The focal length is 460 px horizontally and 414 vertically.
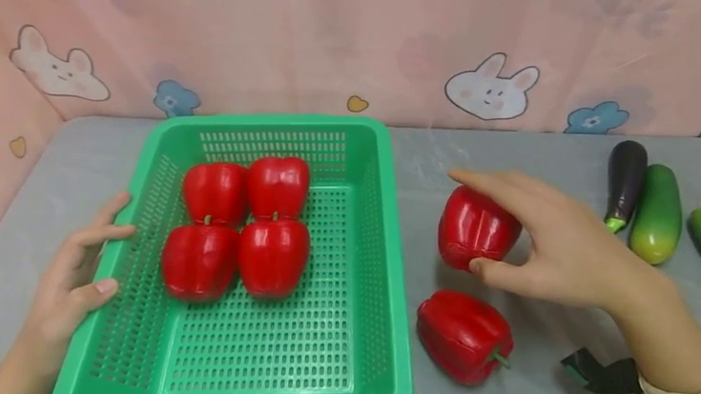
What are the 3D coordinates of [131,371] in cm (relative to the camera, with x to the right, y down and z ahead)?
(-19.3, 17.0, 42.5)

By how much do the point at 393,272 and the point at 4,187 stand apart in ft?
1.64

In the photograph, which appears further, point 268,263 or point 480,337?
point 268,263

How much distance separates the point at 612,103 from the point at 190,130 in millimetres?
556

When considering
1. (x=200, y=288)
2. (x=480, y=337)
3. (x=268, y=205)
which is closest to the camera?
(x=480, y=337)

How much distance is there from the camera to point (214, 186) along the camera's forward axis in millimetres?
513

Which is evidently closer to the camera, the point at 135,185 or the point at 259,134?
the point at 135,185

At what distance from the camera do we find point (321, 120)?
524 millimetres

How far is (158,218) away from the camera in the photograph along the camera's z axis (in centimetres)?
49.1

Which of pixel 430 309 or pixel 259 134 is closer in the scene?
pixel 430 309

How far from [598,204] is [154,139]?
0.55 metres

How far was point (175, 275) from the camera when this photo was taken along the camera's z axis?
46.1 cm

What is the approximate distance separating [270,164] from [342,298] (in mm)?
185

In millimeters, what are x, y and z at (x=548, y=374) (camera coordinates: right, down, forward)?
(194, 191, 459)

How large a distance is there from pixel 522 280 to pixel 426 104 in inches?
13.93

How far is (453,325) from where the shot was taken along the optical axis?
0.43 m

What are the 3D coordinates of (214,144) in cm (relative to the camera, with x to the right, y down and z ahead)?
(-16.2, -7.0, 55.2)

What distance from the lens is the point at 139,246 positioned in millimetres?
457

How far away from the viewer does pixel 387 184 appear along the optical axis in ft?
1.53

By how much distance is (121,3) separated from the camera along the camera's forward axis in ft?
1.74

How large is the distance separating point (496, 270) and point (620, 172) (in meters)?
0.34

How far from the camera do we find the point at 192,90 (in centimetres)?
64.6

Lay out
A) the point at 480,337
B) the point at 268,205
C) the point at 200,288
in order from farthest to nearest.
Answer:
the point at 268,205
the point at 200,288
the point at 480,337
